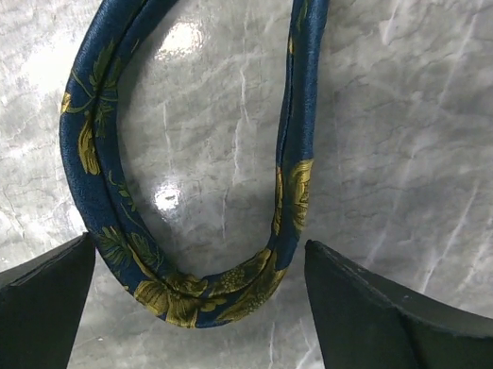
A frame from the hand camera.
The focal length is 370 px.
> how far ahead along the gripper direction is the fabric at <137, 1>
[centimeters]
5.1 cm
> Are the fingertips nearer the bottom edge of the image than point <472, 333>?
no
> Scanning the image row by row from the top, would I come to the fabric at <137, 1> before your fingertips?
yes
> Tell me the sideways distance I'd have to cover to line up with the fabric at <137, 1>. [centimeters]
2.1 cm to the left
